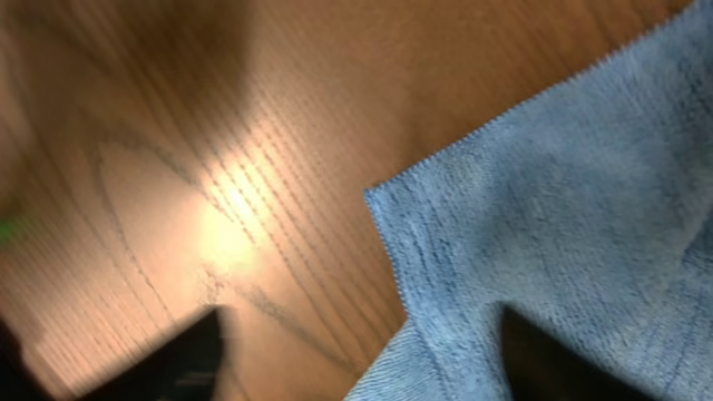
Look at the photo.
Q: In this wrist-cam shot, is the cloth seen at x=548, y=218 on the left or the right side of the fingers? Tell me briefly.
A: From what I can see, right.
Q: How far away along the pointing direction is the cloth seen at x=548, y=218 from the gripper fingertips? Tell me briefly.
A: Something like 8.2 cm.
